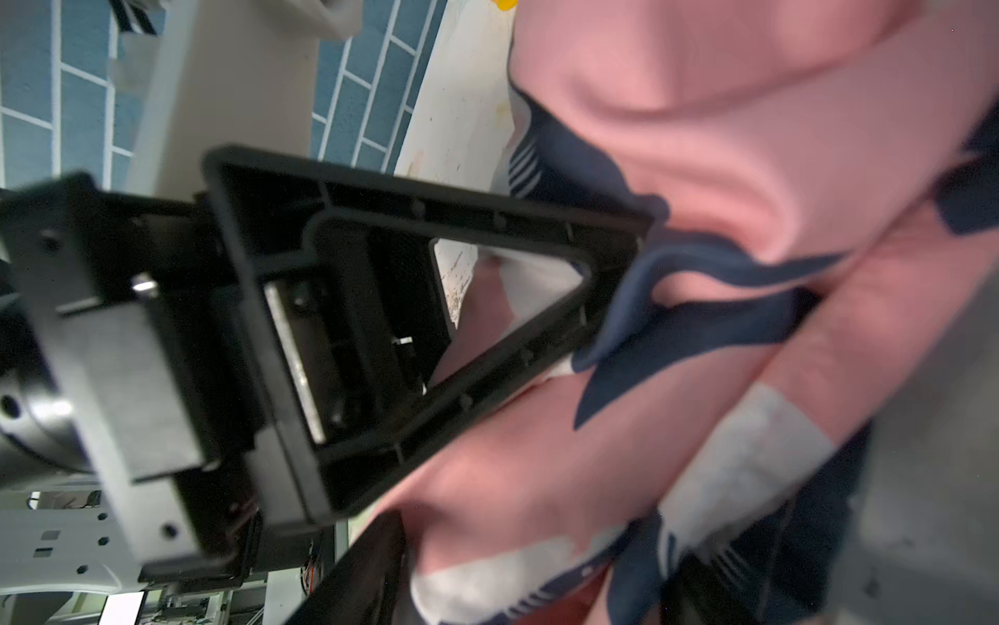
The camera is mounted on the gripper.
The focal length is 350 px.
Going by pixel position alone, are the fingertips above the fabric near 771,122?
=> No
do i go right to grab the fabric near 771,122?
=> Yes
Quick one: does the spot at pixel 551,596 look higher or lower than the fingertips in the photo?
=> Lower
